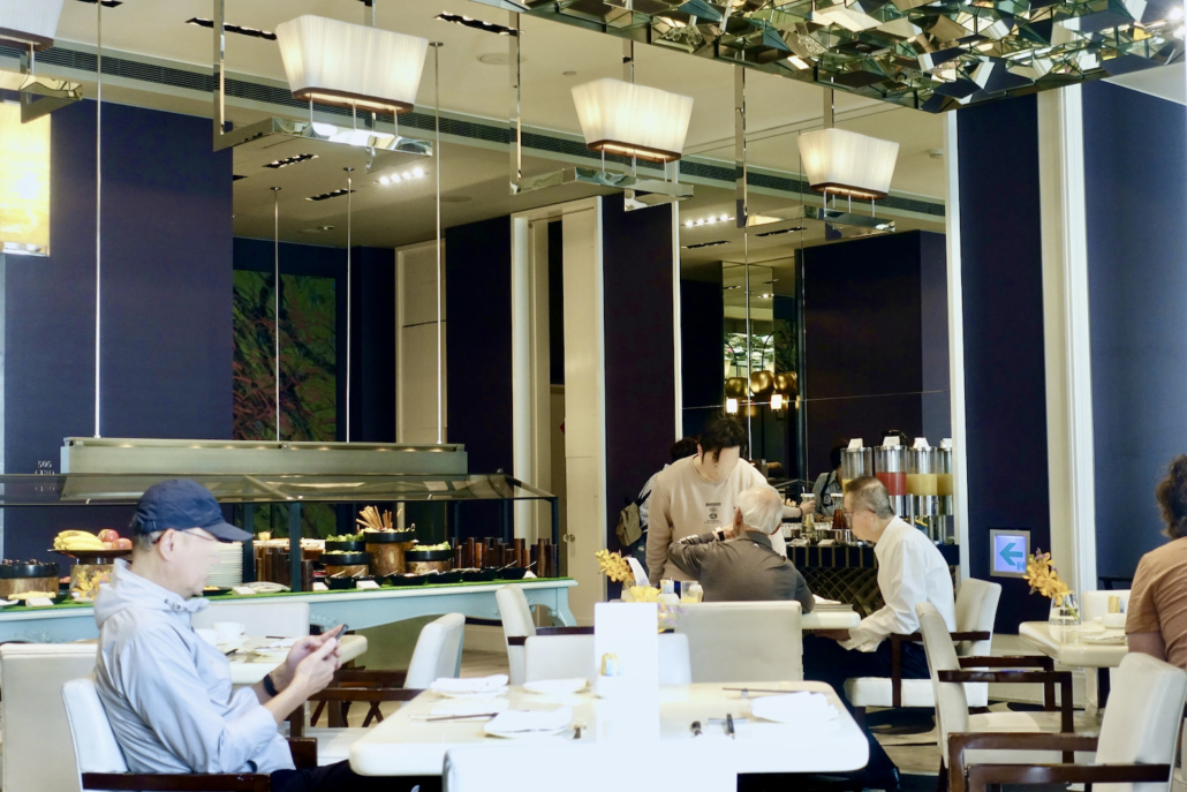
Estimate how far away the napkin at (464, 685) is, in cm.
393.6
